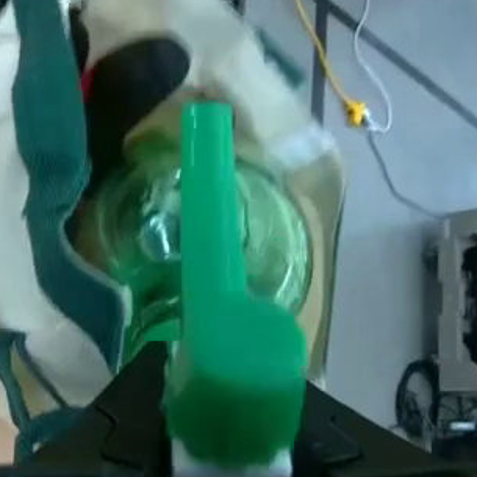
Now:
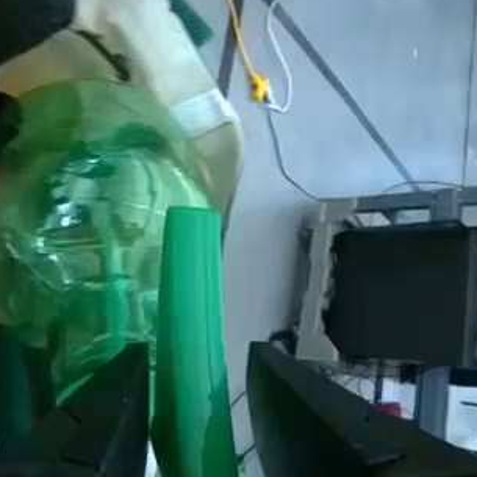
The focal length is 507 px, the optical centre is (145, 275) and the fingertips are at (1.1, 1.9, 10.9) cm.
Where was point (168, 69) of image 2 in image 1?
[265, 112]
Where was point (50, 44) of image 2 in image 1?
[166, 107]
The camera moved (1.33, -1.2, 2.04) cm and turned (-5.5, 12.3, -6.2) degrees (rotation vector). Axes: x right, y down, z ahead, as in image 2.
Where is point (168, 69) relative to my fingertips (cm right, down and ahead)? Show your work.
Same point in image 1: (265, 112)
Lens distortion: small
With the camera's turn undone = (265, 112) rotated by (5.5, -12.3, 6.2) degrees = (176, 71)
Parallax in x = 176 − 168 = 8 px, too small to triangulate
Depth ≈ 17.8 cm
Right of the camera = (x − centre x) × depth / focal length = (168 − 145) × 17.8 / 507 = 0.8 cm
Down from the camera = (y − centre y) × depth / focal length = (69 − 275) × 17.8 / 507 = -7.2 cm
From the fingertips = (right, down, depth) − fingertips = (0.8, -7.2, 17.8) − (1.1, 1.9, 10.9) = (-0.3, -9.1, 6.9) cm
Between the fingers? no
